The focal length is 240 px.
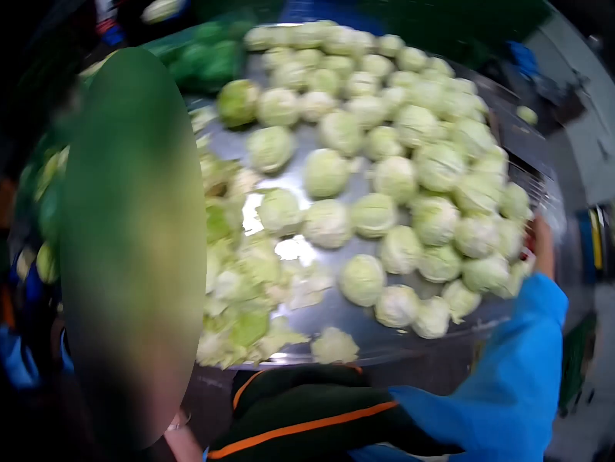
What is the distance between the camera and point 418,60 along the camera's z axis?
0.616m

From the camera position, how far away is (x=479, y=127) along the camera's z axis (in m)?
0.494

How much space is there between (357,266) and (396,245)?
0.099m

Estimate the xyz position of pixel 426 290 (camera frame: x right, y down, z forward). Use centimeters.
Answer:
(32.2, 16.5, 57.7)

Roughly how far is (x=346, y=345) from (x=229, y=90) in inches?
26.37

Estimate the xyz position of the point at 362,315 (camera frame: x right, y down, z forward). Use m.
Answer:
(0.125, 0.199, 0.518)

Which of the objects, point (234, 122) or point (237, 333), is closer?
point (237, 333)

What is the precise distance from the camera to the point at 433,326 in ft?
1.481

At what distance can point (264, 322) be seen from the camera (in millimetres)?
487

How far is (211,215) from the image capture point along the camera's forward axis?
0.448 metres

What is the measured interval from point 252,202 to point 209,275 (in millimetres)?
213

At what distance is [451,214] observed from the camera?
16.33 inches

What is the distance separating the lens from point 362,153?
563 millimetres

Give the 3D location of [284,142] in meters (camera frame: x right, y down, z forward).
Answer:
(-0.056, -0.205, 0.526)

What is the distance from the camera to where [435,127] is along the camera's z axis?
452 millimetres

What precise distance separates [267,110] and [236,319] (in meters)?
0.487

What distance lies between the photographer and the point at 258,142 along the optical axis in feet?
1.616

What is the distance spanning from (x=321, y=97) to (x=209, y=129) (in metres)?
0.311

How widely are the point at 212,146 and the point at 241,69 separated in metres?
0.275

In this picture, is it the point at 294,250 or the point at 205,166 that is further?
the point at 294,250
